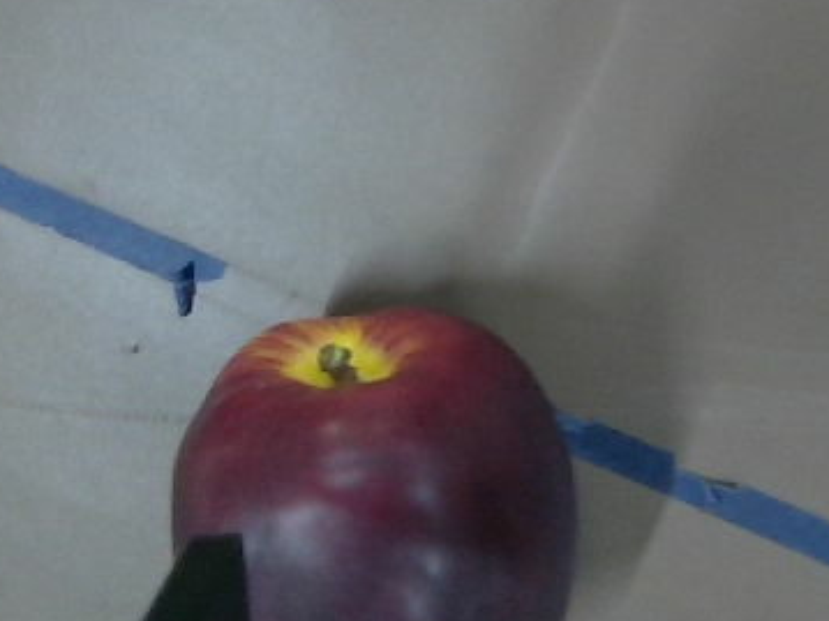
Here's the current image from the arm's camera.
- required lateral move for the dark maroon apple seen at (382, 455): left
